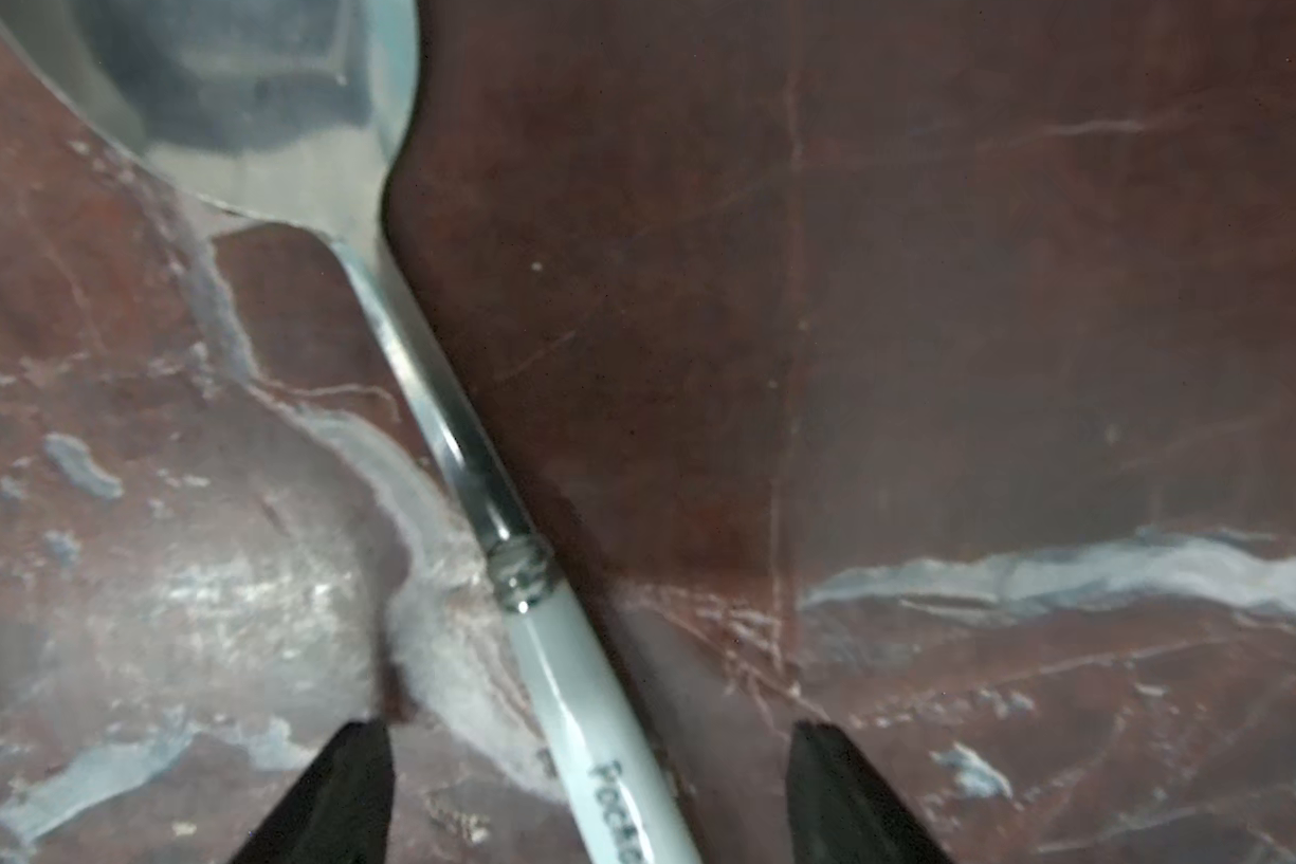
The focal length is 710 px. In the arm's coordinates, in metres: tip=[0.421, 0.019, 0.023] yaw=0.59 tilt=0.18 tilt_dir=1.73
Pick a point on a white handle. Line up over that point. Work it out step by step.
White handle: at (613, 770)
Where the gripper would land: (591, 761)
Error right in the picture ≈ 0.003 m
Error up in the picture ≈ 0.001 m
Picture right, in the arm's axes = (cos(yaw), sin(yaw)) = (cos(0.59), sin(0.59)) = (0.831, 0.556)
Picture up, in the arm's axes = (-sin(yaw), cos(yaw)) = (-0.556, 0.831)
Move = error right * picture right + error up * picture up = 0.003 * (0.831, 0.556) + 0.001 * (-0.556, 0.831) = (0.002, 0.002) m
Target = tip + move = (0.421, 0.019) + (0.002, 0.002) = (0.423, 0.021) m
Length of the move = sqrt(0.002^2 + 0.002^2) = 0.003 m
Lined up to begin with (within 0.02 m)? 0.003 < 0.02, so yes
